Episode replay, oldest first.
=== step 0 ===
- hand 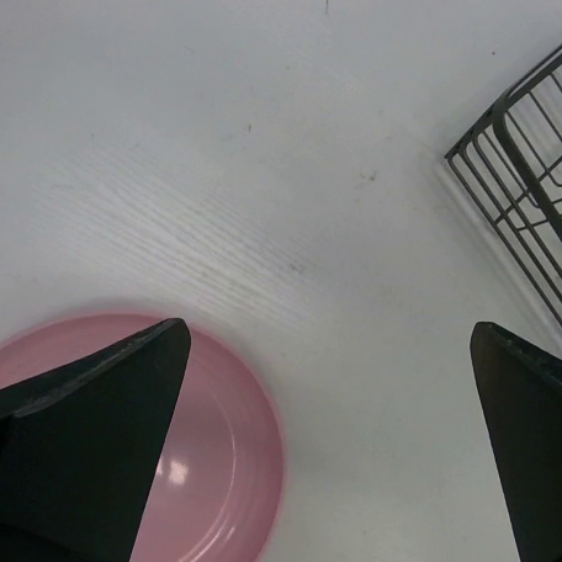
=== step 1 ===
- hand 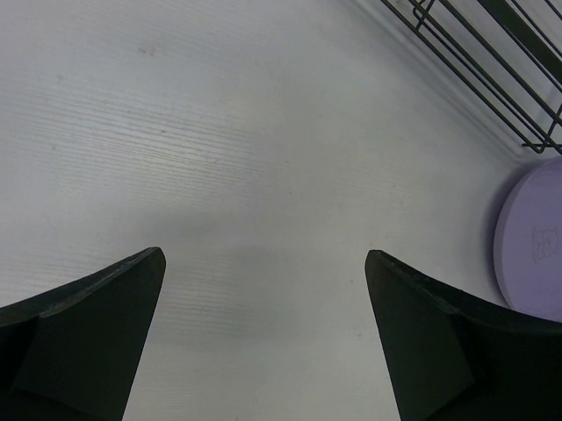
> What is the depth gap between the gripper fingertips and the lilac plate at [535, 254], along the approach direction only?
12.9 centimetres
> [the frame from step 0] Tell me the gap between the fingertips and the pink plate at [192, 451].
20.3 centimetres
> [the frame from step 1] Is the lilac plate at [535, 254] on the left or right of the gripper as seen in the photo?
right
